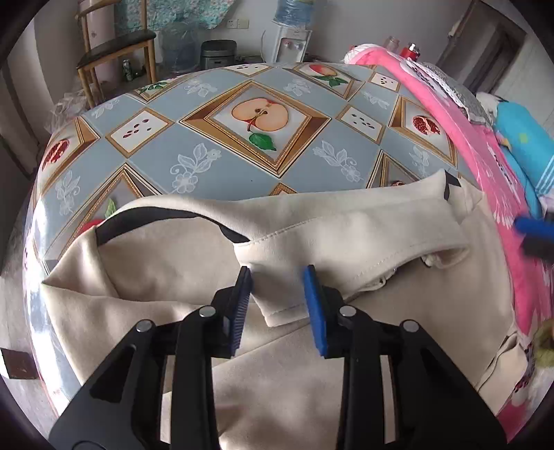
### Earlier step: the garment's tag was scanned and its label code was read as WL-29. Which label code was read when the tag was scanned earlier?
The label code read earlier was WL-29.

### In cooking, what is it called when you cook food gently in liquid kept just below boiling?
Simmering

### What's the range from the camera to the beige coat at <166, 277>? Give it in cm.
12.0

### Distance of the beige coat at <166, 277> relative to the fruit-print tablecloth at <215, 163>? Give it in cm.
10.9

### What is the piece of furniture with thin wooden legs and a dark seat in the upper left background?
It is a chair.

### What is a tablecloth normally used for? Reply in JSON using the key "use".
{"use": "covering and protecting a table"}

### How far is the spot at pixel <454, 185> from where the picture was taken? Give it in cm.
20.7

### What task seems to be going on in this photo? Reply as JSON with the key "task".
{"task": "handling or folding a garment on a table"}

